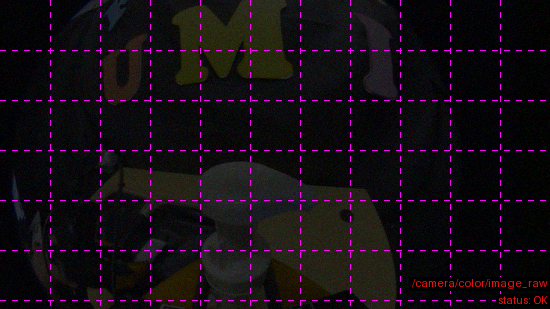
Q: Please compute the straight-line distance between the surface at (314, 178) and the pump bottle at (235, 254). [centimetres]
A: 56.4
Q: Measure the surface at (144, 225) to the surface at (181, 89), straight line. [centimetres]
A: 48.8
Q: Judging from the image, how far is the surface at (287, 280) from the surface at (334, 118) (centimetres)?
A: 50.0
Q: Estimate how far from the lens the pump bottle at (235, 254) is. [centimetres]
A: 8.9
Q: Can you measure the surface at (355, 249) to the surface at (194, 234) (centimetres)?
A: 41.5
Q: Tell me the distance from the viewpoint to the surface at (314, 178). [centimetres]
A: 63.0
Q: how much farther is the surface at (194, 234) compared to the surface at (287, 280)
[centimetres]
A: 28.8
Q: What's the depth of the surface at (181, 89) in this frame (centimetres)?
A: 52.7
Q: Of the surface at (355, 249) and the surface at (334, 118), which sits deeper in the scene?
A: surface at (334, 118)
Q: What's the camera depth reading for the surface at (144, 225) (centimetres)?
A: 35.7
